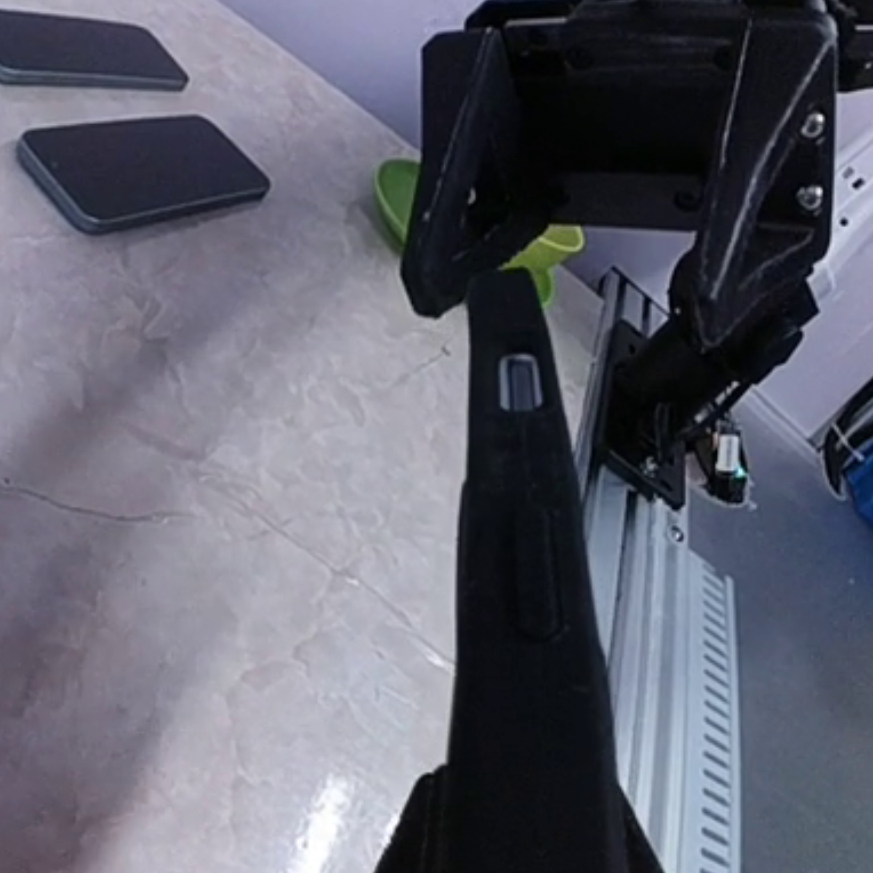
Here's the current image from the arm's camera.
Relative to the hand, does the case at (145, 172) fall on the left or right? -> Left.
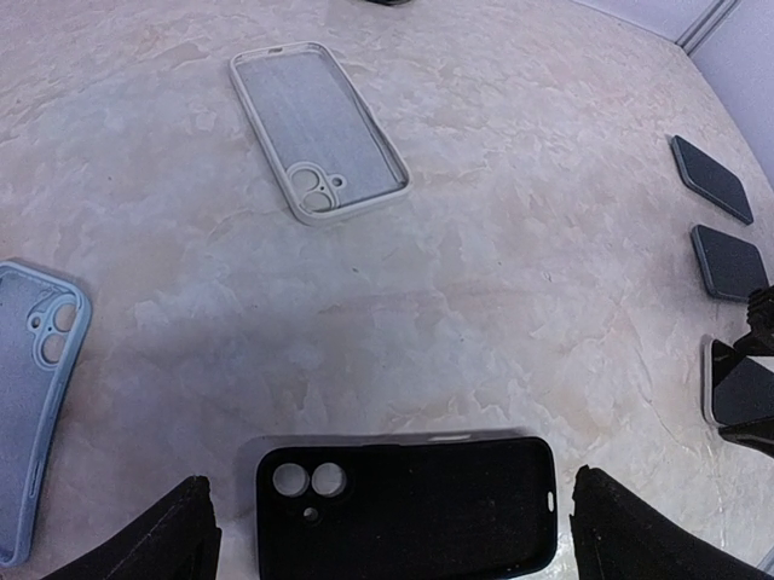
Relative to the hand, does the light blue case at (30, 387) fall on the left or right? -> Left.
